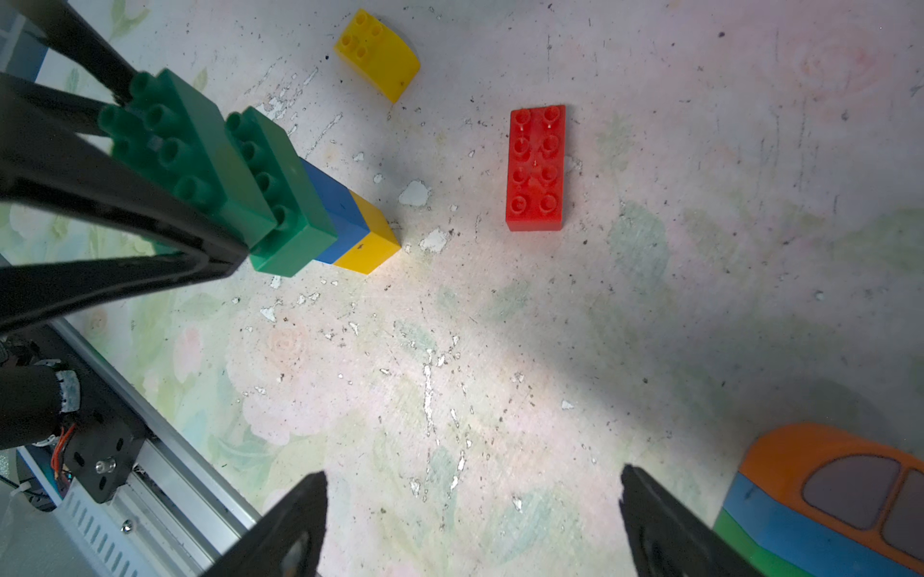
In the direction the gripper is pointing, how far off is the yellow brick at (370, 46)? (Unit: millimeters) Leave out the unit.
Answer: 205
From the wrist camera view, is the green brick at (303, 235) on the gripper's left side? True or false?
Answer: true
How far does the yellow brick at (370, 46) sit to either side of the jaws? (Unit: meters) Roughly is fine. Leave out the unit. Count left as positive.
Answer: +0.07
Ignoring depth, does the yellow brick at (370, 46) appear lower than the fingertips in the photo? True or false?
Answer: false
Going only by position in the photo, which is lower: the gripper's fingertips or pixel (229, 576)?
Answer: pixel (229, 576)
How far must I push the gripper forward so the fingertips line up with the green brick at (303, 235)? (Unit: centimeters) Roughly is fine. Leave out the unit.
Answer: 7
